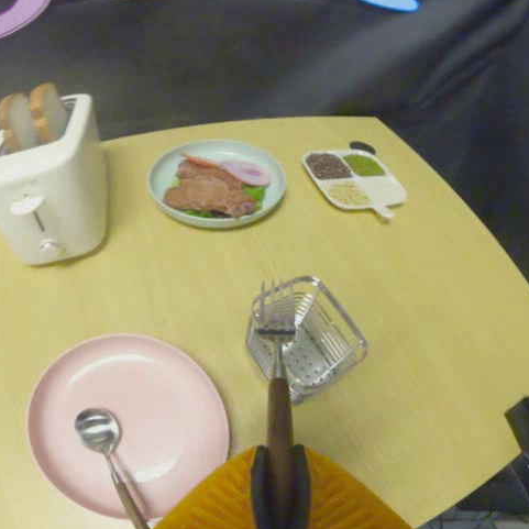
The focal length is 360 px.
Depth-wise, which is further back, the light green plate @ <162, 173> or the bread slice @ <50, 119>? the light green plate
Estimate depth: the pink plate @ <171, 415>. ~33.0 cm
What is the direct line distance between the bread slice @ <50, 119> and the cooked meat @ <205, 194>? ~24.1 cm
